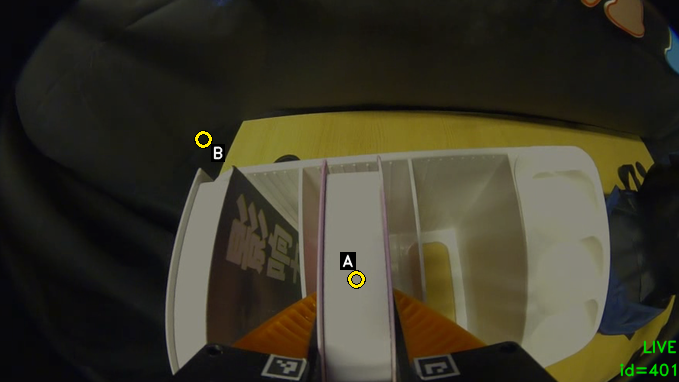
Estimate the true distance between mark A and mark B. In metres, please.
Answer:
0.528 m.
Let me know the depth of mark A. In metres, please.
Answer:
0.117 m.
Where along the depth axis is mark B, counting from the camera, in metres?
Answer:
0.495 m.
